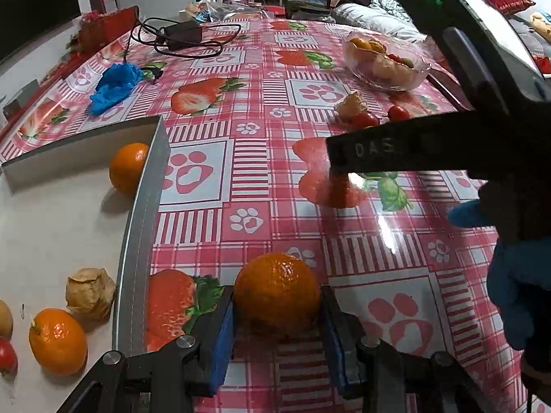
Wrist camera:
Planning a pinch grasp on the yellow fruit at pixel (275, 290): how wide is it? Report lengths in metres. A rough figure will do. Digits only.
0.03
Quick check: how far is the red fruit at pixel (366, 119) from the yellow fruit at pixel (275, 290)? Report lengths in metres. A rough figure will do. Digits only.
0.17
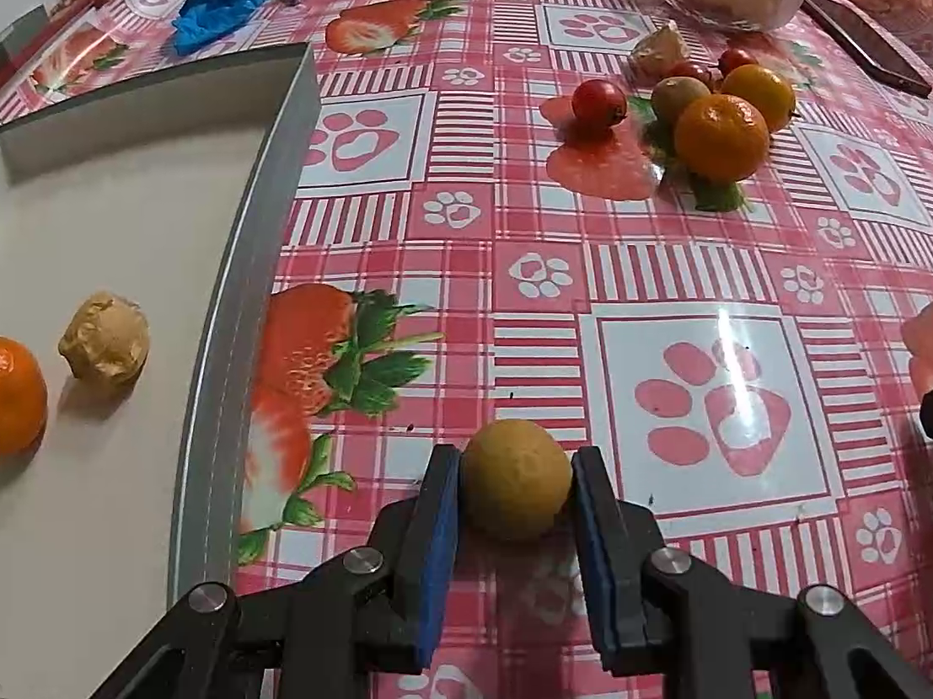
Planning a pinch grasp on the tan round fruit at pixel (515, 472): how wide is it? Report lengths in metres. A rough figure will do. Digits only.
0.02
Quick check: how far is the mandarin at pixel (721, 137) from the beige lumpy fruit at pixel (103, 342)? Report lengths in metres. A rough figure will do. Digits only.
0.21
